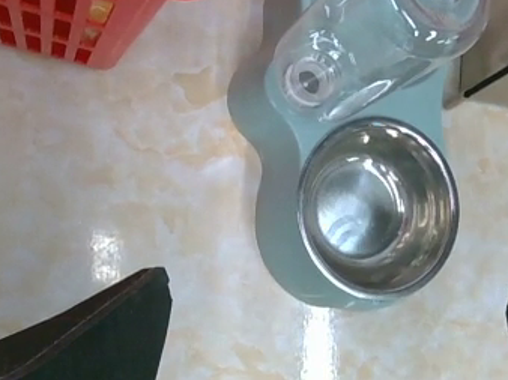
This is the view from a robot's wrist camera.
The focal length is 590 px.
Operator: Tell me which way, left or right, the TCP should go for the feeder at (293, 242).
(1) right (2) left
Robot: (2) left
